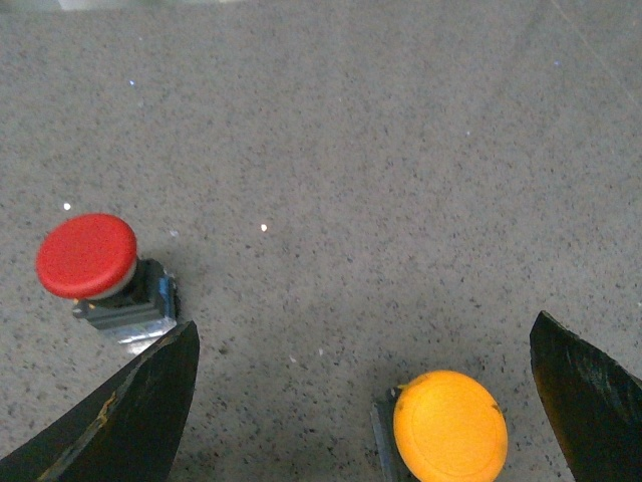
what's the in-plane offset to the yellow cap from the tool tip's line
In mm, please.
Right: 28 millimeters / down: 39 millimeters
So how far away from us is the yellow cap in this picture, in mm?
119 millimeters
